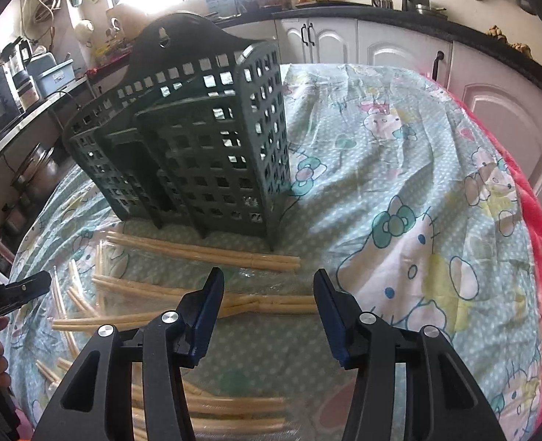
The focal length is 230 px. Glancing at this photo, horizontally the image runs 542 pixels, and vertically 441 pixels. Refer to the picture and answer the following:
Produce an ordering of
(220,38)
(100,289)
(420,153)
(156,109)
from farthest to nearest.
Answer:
(420,153) > (100,289) > (220,38) > (156,109)

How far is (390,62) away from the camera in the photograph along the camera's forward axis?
1.623ft

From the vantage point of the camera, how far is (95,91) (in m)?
0.934

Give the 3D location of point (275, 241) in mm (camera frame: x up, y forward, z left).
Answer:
(-15, 156, -3)

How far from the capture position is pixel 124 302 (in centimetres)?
14.2

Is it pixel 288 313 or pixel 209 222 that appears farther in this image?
pixel 209 222

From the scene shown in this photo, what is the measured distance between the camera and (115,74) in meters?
0.925

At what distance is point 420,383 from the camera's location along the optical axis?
46 mm

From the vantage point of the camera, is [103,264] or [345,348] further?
[103,264]

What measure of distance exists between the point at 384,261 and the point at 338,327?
7.6cm

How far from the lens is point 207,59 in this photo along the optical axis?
0.125 m

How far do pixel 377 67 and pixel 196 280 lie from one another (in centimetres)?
55.3

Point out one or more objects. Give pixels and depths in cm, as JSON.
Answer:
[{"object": "chopsticks", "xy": [204, 253], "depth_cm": 15.7}]

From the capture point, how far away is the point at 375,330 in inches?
2.69

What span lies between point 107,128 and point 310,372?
197mm

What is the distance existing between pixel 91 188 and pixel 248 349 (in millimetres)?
311

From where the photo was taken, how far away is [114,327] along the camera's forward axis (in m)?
0.064

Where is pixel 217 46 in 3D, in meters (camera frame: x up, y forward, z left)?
(0.118, 0.117, 0.036)
